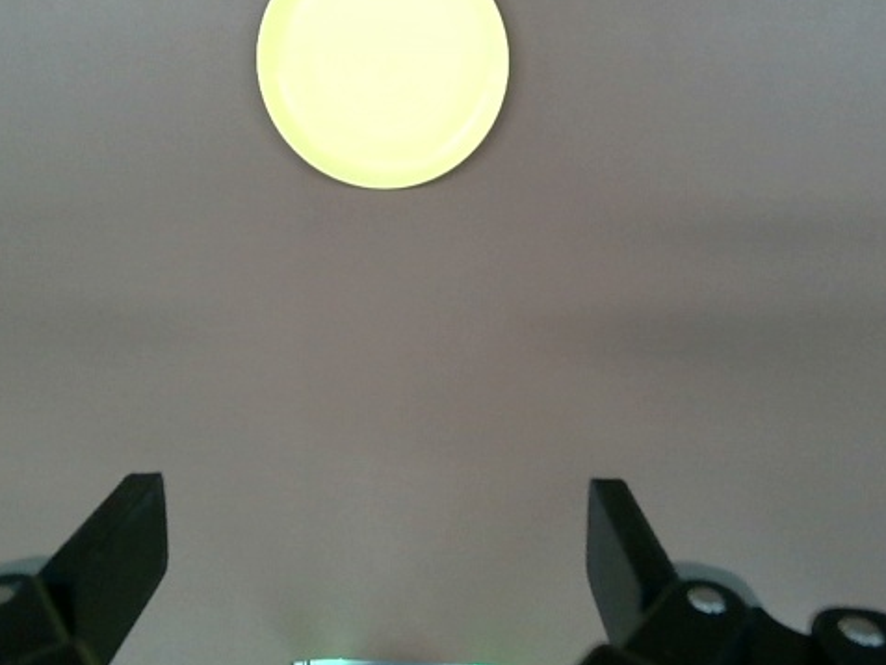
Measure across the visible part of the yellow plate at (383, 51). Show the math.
Physical size ≈ 18.6 cm
Edge pixels: (257, 60), (508, 60)
Apparent size = 508 − 257 = 251 px
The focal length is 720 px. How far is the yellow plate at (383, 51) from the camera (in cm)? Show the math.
Depth = focal length × physical size / apparent size = 720 × 18.6 / 251 = 53.4 cm
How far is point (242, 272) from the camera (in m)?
0.59
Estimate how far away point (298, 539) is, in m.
0.65
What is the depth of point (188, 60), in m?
0.55
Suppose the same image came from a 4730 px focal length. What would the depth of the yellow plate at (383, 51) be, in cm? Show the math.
Depth = focal length × physical size / apparent size = 4730 × 18.6 / 251 = 350.5 cm
